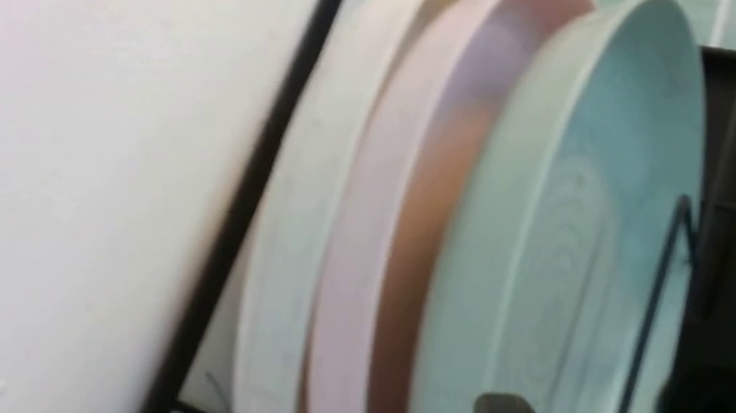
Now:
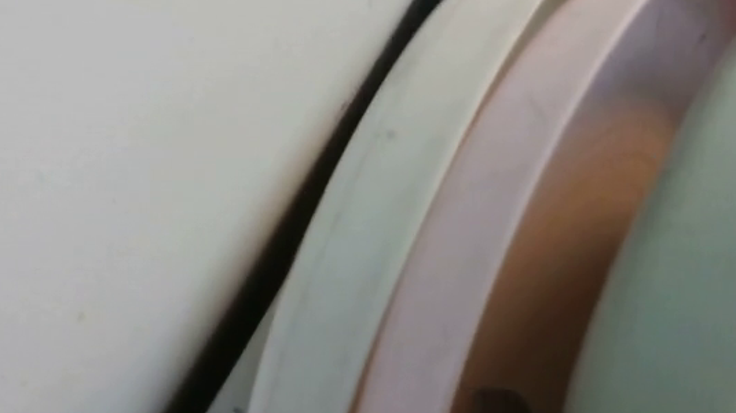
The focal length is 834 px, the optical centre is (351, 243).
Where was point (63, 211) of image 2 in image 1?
[65, 231]
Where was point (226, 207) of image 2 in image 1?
[181, 215]
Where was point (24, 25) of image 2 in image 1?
[27, 96]
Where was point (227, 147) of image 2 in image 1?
[179, 169]
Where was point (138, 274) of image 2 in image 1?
[121, 274]
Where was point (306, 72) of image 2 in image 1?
[232, 104]
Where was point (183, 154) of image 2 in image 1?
[147, 178]
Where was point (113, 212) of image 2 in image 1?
[100, 228]
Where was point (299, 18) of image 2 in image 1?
[223, 63]
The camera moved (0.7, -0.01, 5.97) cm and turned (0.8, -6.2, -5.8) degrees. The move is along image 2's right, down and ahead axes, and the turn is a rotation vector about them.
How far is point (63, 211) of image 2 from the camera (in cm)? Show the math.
Same point in image 1: (65, 231)
Lens distortion: small
Without the rotation = (65, 231) rotated by (-0.8, 6.2, 5.8) degrees = (165, 219)
Shift in x = 165 - 63 = 102 px
Pixels from centre = 165 - 351 = -186 px
Depth = (focal length * move right - pixels from centre * move ahead) / shift = (834 * 0.7 - (-186) * 5.97) / 102 = (583.8 - (-1110.42)) / 102 = 1694.22 / 102 = 16.6 cm
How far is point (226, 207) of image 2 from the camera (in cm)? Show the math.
Same point in image 1: (181, 215)
Lens distortion: small
Without the rotation = (181, 215) rotated by (-0.8, 6.2, 5.8) degrees = (276, 215)
Shift in x = 276 - 226 = 50 px
Pixels from centre = 276 - 351 = -75 px
Depth = (focal length * move right - pixels from centre * move ahead) / shift = (834 * 0.7 - (-75) * 5.97) / 50 = (583.8 - (-447.75)) / 50 = 1031.55 / 50 = 20.6 cm
